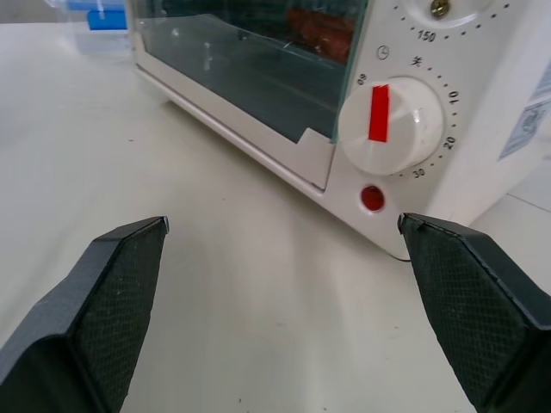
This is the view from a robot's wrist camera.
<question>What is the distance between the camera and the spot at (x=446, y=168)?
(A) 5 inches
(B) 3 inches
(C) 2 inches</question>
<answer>A</answer>
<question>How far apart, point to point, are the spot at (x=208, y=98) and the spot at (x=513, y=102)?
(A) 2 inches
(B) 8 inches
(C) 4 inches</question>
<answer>B</answer>
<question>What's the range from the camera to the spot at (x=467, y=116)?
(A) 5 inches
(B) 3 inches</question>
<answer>A</answer>
